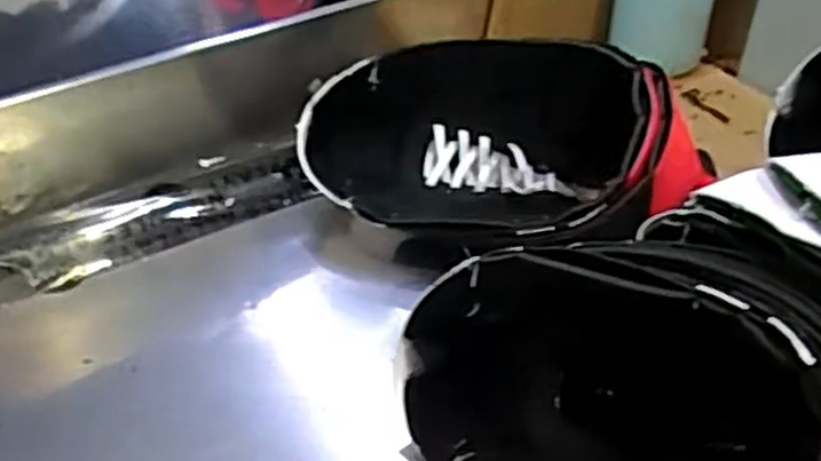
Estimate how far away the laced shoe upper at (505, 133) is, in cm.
58.4
